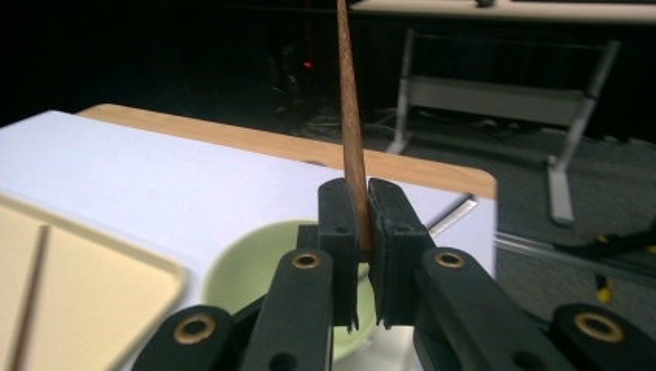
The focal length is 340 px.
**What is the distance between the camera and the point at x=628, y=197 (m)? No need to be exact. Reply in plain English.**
From where the picture was taken, the point at x=628, y=197 is about 1.41m away.

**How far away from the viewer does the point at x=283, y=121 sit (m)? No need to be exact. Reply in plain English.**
Seen from the camera, the point at x=283, y=121 lies at a depth of 1.85m.

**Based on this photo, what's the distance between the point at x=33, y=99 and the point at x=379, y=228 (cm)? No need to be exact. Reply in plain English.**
Going straight from the point at x=33, y=99 to the point at x=379, y=228 covers 142cm.

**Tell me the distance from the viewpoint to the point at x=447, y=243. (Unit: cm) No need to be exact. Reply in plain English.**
The camera is separated from the point at x=447, y=243 by 33cm.

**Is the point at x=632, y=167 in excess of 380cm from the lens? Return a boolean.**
False

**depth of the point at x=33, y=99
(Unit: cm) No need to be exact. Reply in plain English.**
The camera is separated from the point at x=33, y=99 by 108cm.

